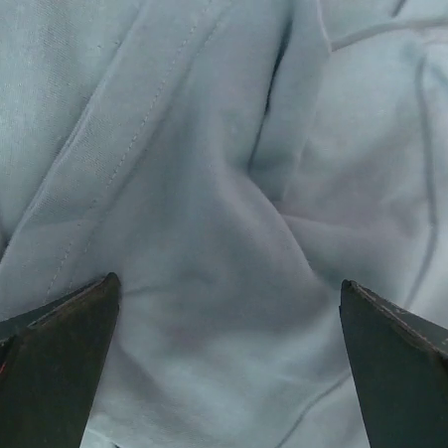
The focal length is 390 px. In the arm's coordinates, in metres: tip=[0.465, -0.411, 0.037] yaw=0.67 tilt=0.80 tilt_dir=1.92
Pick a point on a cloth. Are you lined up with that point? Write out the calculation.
Cloth: pixel (240, 156)
Spot straight below the gripper: (223, 283)
Error right in the picture ≈ 0.007 m
Error up in the picture ≈ 0.049 m
Picture right, in the arm's axes = (cos(yaw), sin(yaw)) = (cos(0.67), sin(0.67)) = (0.784, 0.621)
Picture up, in the arm's axes = (-sin(yaw), cos(yaw)) = (-0.621, 0.784)
Move = error right × picture right + error up × picture up = 0.007 × (0.784, 0.621) + 0.049 × (-0.621, 0.784) = (-0.025, 0.043) m
Goal = tip + move = (0.465, -0.411) + (-0.025, 0.043) = (0.440, -0.368) m
Distance to move = √((-0.025)² + 0.043²) = 0.050 m
Lined up (within 0.02 m)? 0.050 ≥ 0.02, so no
